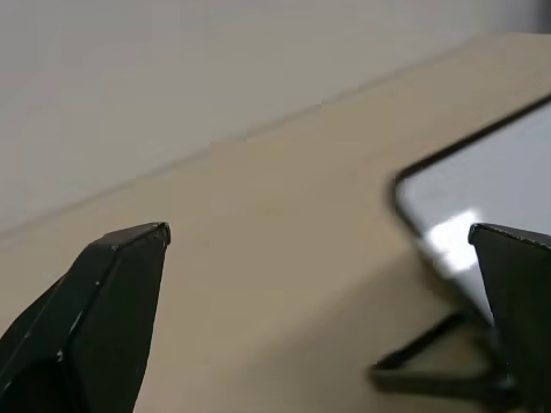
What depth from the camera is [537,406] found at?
3.04 inches

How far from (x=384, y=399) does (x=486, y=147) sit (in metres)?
0.145

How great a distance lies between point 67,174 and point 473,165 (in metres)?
0.491

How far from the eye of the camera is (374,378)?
260mm

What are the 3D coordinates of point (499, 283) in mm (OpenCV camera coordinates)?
(46, 16, 92)

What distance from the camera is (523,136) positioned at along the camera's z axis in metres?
0.206

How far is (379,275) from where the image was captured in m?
0.333

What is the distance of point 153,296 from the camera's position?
0.092 metres

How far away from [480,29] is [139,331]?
91.7 cm

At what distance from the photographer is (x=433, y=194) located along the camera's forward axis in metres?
0.186

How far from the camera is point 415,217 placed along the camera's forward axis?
7.11 inches

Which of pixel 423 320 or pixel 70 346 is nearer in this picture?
pixel 70 346

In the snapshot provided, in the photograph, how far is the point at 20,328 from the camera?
0.063 metres

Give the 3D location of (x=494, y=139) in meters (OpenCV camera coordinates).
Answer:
(0.100, -0.030, 0.204)

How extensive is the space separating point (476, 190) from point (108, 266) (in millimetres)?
162

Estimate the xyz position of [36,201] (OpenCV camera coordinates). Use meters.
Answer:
(-0.285, -0.006, 0.545)

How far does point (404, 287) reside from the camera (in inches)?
12.49

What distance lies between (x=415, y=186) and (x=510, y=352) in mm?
109
